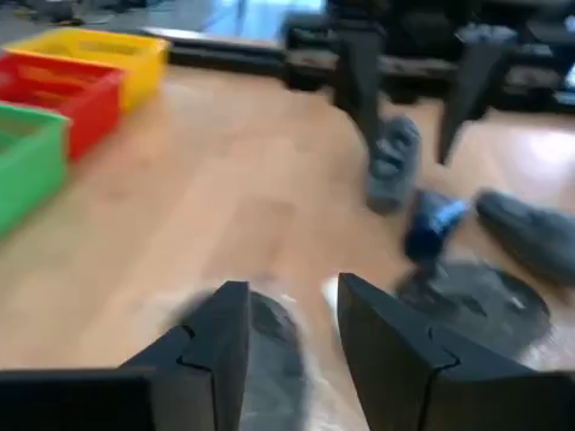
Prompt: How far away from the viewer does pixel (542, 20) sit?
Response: 23.6cm

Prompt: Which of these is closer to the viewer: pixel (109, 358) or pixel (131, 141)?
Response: pixel (109, 358)

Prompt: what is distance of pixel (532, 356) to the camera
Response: 22.7cm

